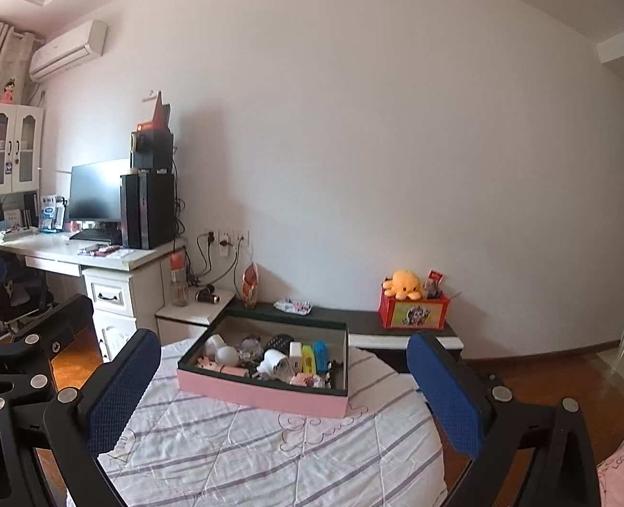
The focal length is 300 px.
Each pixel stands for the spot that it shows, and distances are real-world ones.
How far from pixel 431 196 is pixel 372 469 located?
1.404 metres

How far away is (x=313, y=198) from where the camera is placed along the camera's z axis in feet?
4.917

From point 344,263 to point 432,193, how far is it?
23.79 inches

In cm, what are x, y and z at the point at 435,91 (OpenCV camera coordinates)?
(69.5, -87.3, 133.8)

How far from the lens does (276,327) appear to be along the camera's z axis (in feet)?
2.120

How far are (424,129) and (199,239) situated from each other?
1.368 meters

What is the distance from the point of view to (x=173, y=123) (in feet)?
4.744

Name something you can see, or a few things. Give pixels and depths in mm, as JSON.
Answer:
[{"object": "yellow plush", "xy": [404, 282], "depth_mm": 1359}, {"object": "white desk", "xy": [96, 263], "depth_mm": 1057}, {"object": "white plug", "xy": [274, 359], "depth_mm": 495}, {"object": "striped white cloth", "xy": [268, 462], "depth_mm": 319}, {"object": "low black-and-white cabinet", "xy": [359, 328], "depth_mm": 1388}]

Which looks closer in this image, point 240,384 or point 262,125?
point 240,384

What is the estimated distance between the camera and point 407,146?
1.415m

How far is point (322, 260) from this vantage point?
1563 mm

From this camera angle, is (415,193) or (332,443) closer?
(332,443)

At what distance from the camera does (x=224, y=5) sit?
49.99 inches

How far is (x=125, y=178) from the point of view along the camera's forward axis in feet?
3.811

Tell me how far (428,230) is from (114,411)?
62.84 inches

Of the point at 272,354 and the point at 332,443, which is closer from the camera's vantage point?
the point at 332,443

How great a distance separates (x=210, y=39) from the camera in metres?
1.326

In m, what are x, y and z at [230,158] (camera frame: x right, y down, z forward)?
(-0.427, -0.509, 1.474)
